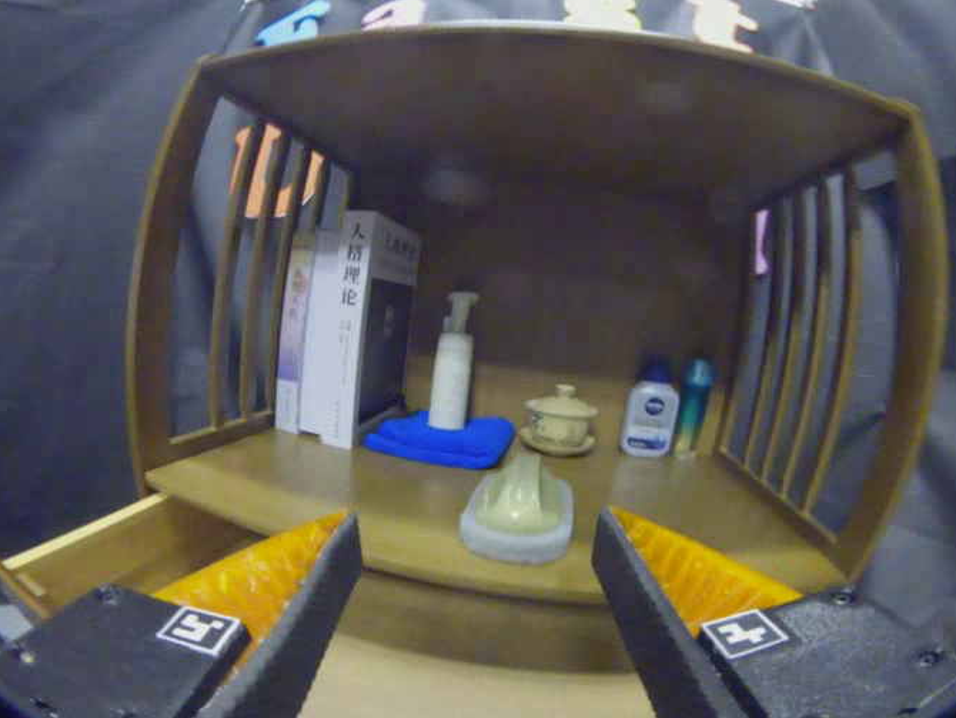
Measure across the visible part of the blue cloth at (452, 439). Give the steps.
Physical size ~ 14.7 cm
Edges: (370, 434), (508, 444)
Size in pixels = sqrt((508 - 370)**2 + (444 - 434)**2) = 138 px
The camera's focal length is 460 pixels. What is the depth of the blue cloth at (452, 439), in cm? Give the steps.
Distance = focal length * physical size / size in pixels = 460 * 14.7 / 138 = 49.0 cm
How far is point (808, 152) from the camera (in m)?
0.304
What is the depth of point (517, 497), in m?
0.280
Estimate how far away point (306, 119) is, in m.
0.383
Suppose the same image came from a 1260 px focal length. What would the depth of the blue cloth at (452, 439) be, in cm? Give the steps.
Distance = focal length * physical size / size in pixels = 1260 * 14.7 / 138 = 134.2 cm
